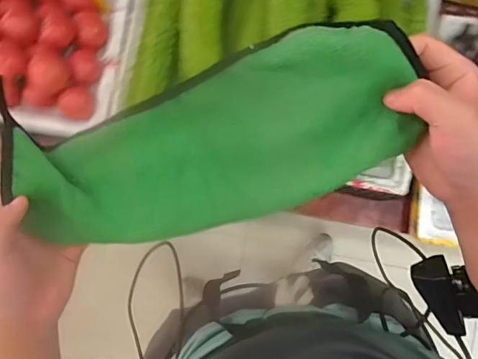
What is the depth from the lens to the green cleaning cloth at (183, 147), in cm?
35.1
